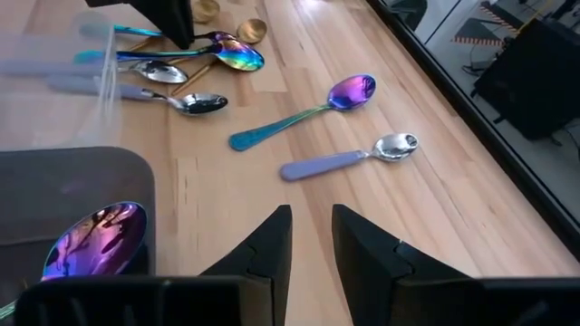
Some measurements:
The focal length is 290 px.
Question: Starting above the gold spoon seen at (252, 28), does the gripper need to move left in the image to reach the iridescent spoon seen at (351, 93)?
Answer: no

Question: A horizontal line sweeps up the photo from the bottom edge. Which of the iridescent spoon seen at (351, 93) or the lavender handle seen at (296, 170) does it touch first?
Answer: the lavender handle

Question: If you edit the photo so the teal handle seen at (248, 139) and the iridescent spoon seen at (351, 93) trade places, would the teal handle seen at (248, 139) then be on the right or left of the iridescent spoon seen at (351, 93)?
Answer: right

Question: If you swept your eyes up from the bottom edge of the picture, which of the gold spoon seen at (252, 28) or the iridescent spoon seen at (351, 93) would you come to first?
Answer: the iridescent spoon

